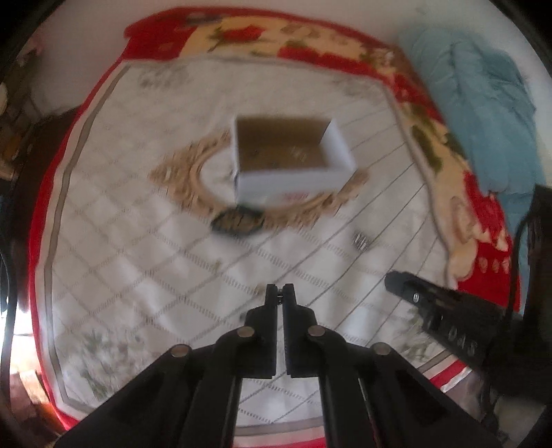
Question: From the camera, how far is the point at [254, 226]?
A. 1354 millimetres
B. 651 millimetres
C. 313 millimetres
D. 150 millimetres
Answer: C

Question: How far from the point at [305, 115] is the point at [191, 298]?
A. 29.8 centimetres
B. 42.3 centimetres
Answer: B

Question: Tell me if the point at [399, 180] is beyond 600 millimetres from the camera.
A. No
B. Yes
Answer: A

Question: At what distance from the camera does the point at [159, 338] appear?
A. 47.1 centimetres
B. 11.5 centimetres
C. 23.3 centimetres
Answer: C

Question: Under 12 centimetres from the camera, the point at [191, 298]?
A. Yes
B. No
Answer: B

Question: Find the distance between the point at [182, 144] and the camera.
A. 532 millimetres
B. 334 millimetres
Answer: B

